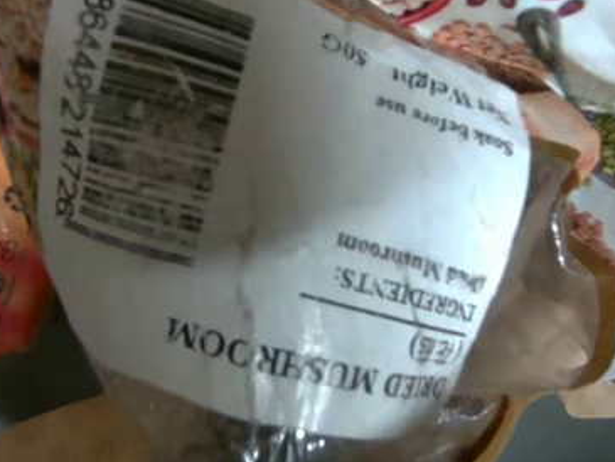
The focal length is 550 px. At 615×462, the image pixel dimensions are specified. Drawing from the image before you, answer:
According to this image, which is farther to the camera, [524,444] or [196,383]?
[524,444]

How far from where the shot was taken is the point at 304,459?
0.064 metres

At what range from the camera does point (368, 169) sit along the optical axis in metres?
0.065

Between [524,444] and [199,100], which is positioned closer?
[199,100]

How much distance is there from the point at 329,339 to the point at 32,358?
93 millimetres

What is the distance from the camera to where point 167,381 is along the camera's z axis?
6.6 cm

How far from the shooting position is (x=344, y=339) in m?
0.067

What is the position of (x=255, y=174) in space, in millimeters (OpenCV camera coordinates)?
(-6, -7, 63)

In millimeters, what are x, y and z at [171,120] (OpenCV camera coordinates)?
(-16, -13, 62)

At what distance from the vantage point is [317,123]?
0.209ft

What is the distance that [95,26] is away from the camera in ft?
0.195

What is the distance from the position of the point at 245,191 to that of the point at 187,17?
2.1 centimetres

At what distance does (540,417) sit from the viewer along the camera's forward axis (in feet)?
0.435

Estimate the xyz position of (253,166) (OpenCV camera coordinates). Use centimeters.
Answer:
(-0.6, -0.8, 6.3)

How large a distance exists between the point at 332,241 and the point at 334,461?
2.7 cm

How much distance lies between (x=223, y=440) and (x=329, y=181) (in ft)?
0.110

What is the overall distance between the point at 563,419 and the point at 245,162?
11.0cm

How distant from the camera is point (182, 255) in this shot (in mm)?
64

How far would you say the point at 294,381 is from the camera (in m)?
0.066
